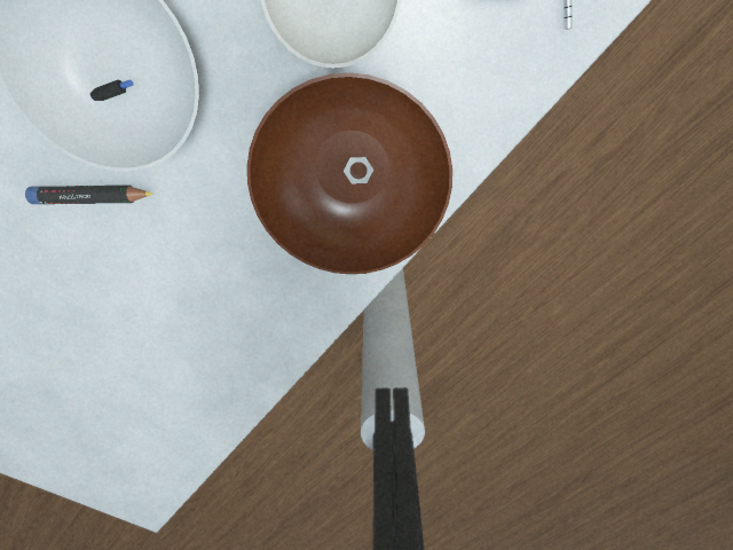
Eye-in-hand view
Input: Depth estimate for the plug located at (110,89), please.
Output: about 15.3 inches
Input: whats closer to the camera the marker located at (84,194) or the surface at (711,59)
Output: the marker located at (84,194)
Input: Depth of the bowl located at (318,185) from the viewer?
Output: about 17.5 inches
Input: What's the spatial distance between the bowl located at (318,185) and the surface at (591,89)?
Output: about 39.5 inches
